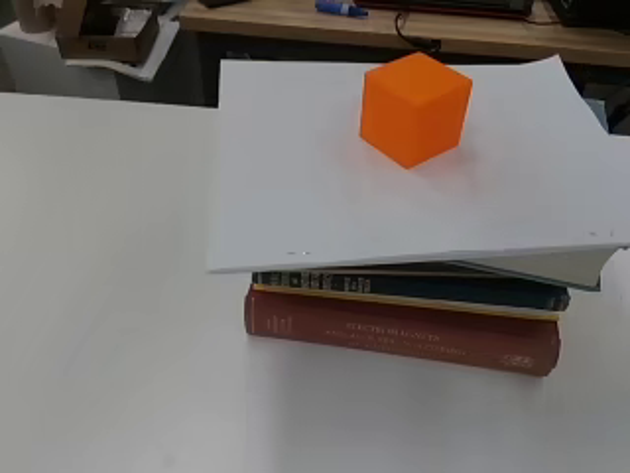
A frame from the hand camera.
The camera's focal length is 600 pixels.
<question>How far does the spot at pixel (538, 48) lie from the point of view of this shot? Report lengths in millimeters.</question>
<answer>1131</answer>
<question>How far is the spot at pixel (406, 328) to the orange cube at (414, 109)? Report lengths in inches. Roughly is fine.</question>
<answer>7</answer>
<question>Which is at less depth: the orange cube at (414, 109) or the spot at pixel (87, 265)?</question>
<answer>orange cube at (414, 109)</answer>
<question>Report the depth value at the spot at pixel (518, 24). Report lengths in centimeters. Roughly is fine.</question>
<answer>119</answer>
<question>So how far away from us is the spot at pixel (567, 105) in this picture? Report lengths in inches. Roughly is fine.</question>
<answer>18</answer>
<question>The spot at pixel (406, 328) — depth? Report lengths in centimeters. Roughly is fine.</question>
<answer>46</answer>
